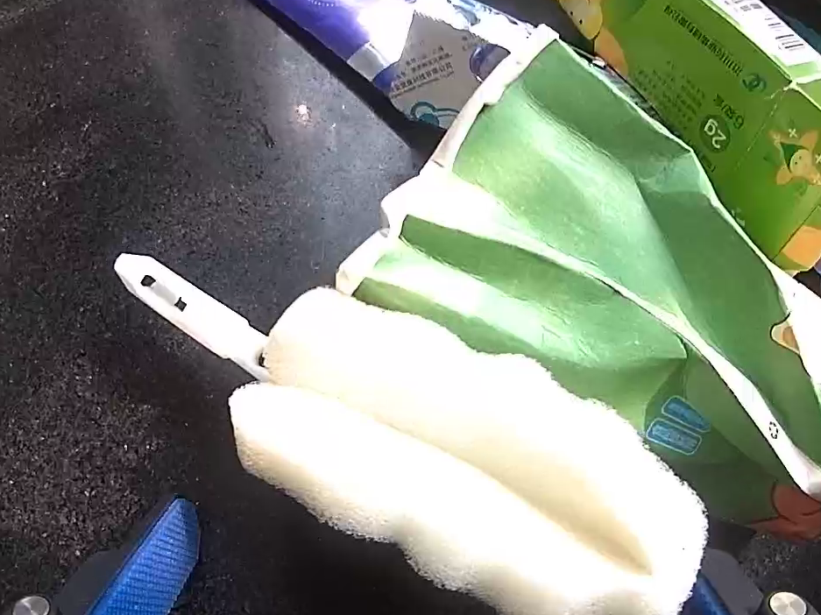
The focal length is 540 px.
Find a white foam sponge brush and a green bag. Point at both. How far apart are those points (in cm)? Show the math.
White foam sponge brush: pixel (512, 488), depth ≈ 7.2 cm
Green bag: pixel (560, 230), depth ≈ 9.8 cm
Offset in the image plane ≈ 4.4 cm
Depth offset = 9.8 - 7.2 = 2.6 cm
Straight-line distance = sqrt(offset in the image plane^2 + depth offset^2) = sqrt(4.4^2 + 2.6^2) = 5.1 cm
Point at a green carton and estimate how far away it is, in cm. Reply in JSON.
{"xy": [716, 60], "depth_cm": 10.3}
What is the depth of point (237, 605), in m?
0.109
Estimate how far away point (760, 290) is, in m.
0.088
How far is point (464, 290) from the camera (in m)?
0.090
